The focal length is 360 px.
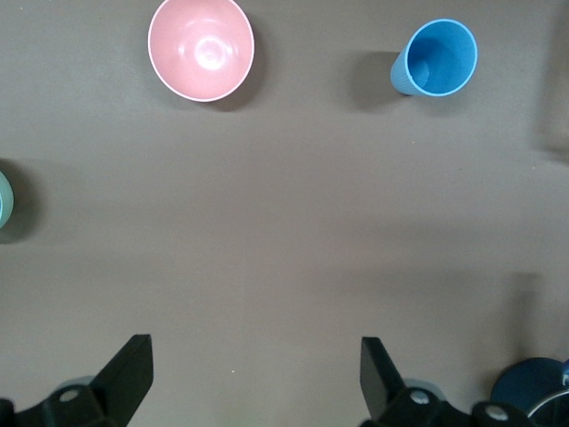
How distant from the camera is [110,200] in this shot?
0.553 m

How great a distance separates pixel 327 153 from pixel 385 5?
0.715 ft

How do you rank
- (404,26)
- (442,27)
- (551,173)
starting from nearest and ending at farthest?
(442,27) → (404,26) → (551,173)

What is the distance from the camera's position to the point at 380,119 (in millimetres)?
526

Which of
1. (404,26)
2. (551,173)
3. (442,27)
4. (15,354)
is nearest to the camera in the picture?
(442,27)

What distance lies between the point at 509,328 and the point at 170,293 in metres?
0.566

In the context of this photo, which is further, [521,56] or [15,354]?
[15,354]

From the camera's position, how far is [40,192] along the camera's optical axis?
0.551 m

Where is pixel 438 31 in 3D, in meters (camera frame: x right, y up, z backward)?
(0.183, 0.217, -0.424)

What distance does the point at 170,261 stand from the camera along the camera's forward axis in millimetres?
572

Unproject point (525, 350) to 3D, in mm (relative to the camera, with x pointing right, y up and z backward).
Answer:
(410, -233, -602)

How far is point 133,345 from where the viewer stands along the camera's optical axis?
0.136 meters

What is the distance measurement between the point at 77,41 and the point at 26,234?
309 millimetres

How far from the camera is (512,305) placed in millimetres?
586

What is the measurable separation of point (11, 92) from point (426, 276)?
691mm

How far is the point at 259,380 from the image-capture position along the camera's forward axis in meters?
0.616

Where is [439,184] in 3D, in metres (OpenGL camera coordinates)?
(0.236, 0.044, -0.546)

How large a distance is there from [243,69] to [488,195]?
40.9 centimetres

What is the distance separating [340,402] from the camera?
2.050ft

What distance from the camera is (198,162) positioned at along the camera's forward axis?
54.0 centimetres

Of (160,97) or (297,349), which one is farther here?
(297,349)

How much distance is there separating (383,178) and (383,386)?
0.459m

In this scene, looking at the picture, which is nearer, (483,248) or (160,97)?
(160,97)
